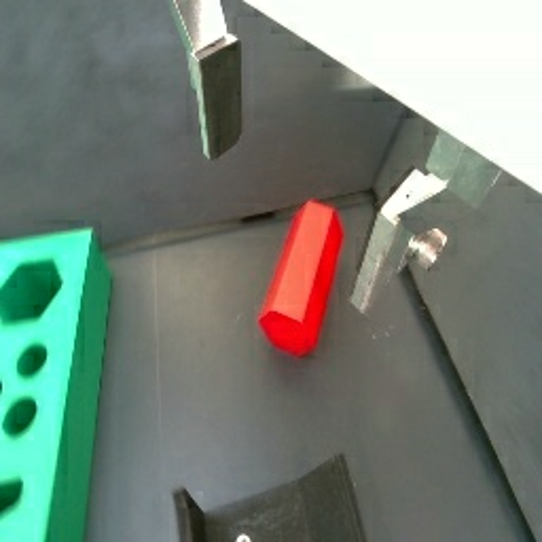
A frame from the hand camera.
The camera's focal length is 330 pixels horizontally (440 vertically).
- Is the spot at (x=212, y=123) less than 0.09 m away from where the picture was taken?
A. No
B. Yes
- A
- The spot at (x=416, y=123) is how far from the camera?
A. 0.165 m
B. 0.242 m
C. 0.356 m
- C
- Say the depth of the spot at (x=303, y=145).
A. 0.741 m
B. 0.357 m
C. 3.194 m
D. 1.539 m
- B
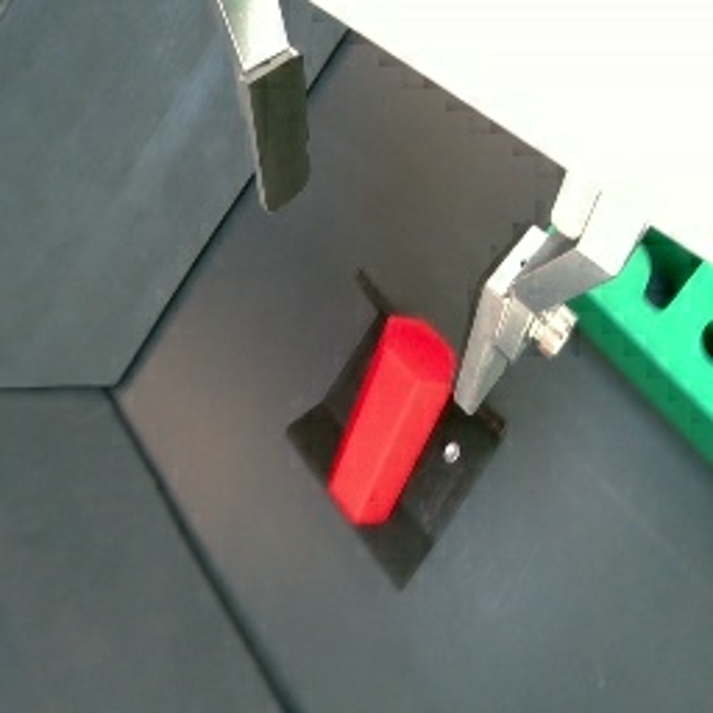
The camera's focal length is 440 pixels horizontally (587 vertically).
- Is the spot at (x=110, y=388) less than 1 m away from where the picture was taken?
A. Yes
B. No
- A
- The spot at (x=483, y=257) is how far from the camera?
A. 0.154 m
B. 0.070 m
C. 0.338 m
- C
- Say the depth of the spot at (x=168, y=151).
A. 0.389 m
B. 0.185 m
- A
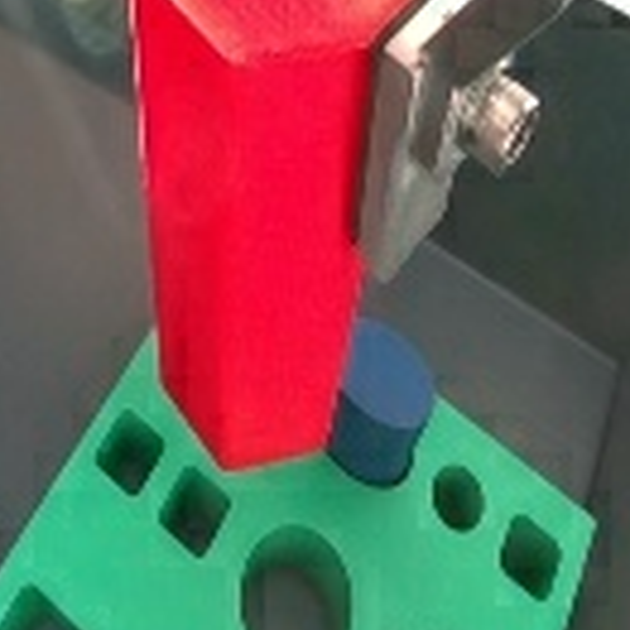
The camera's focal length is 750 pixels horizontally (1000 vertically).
- Is the spot at (x=569, y=31) less than 0.2 m away from where the picture was taken?
A. Yes
B. No
- B
- The spot at (x=175, y=64) is how far from the camera?
A. 0.231 m
B. 0.123 m
- B
- Say the depth of the spot at (x=324, y=502).
A. 0.175 m
B. 0.373 m
C. 0.256 m
D. 0.545 m
- B
